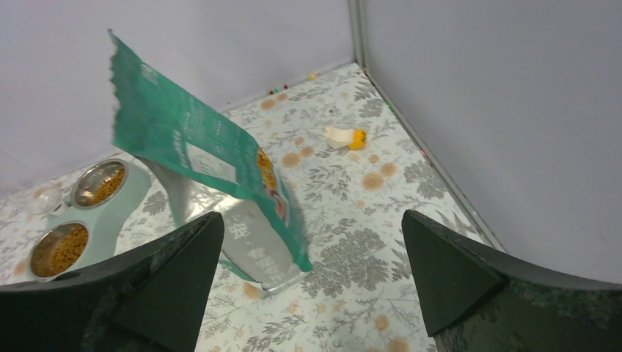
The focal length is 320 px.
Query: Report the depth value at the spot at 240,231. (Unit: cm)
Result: 38.5 cm
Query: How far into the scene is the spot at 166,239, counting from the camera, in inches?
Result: 4.2 in
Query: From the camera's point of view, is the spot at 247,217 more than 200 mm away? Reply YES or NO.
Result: YES
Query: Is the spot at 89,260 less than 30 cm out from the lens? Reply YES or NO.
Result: NO
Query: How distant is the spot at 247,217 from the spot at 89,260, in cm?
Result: 42.2 cm
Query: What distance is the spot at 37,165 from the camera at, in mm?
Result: 794 mm
